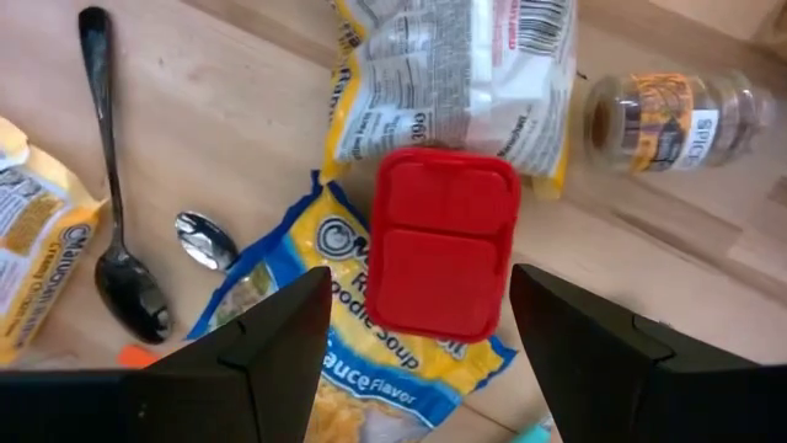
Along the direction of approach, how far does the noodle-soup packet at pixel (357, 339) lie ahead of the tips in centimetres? 6.3 cm
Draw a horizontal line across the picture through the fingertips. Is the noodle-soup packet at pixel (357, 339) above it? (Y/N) N
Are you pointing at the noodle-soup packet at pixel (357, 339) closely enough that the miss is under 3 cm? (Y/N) N
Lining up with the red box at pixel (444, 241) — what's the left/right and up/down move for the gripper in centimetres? 0.7 cm right, 0.2 cm up
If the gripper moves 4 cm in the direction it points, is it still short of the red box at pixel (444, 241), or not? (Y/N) N
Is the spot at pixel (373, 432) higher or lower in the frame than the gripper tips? lower
